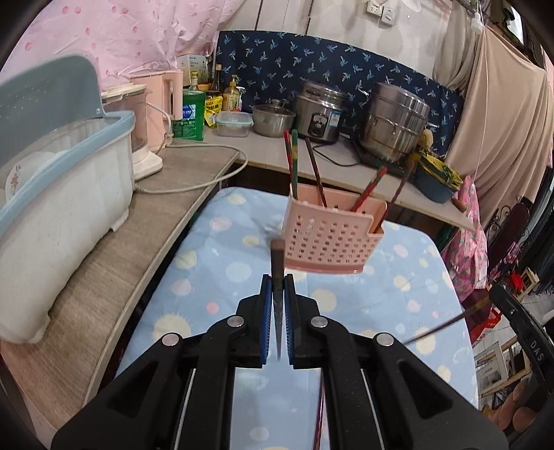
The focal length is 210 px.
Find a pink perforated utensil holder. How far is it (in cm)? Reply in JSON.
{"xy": [329, 239], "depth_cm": 35.3}
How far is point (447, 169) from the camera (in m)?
0.65
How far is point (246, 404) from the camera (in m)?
0.21
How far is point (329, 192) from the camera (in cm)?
36.4
